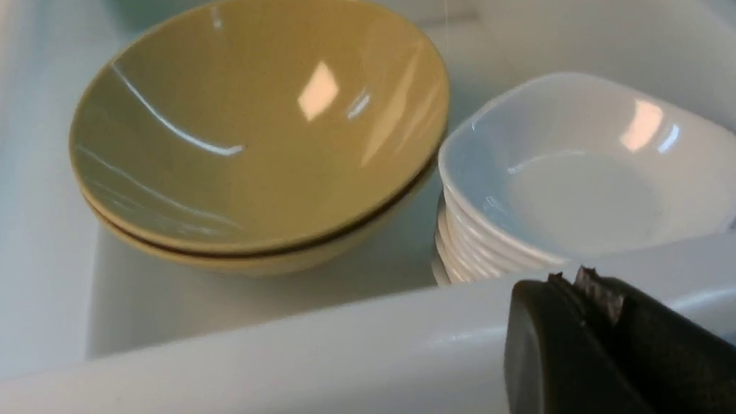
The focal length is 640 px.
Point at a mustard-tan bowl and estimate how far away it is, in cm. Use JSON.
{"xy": [259, 125], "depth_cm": 45.2}
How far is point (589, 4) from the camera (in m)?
0.419
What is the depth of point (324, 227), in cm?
30.0
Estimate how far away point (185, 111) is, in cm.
43.9
